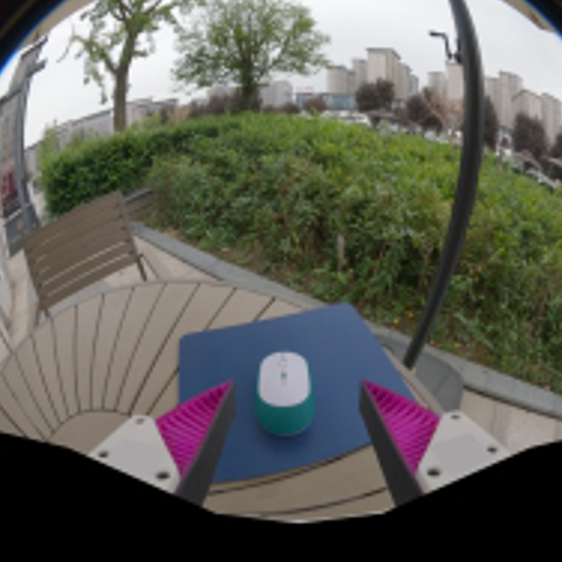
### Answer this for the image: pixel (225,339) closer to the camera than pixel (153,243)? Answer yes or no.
Yes.

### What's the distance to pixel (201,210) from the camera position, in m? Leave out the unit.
2.09

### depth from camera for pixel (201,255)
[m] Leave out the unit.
1.92

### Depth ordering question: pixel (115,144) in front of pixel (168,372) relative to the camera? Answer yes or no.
No.

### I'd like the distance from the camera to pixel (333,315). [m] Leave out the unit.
0.36

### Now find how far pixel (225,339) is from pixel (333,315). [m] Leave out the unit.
0.15

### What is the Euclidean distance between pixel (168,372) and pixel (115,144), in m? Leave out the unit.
3.21

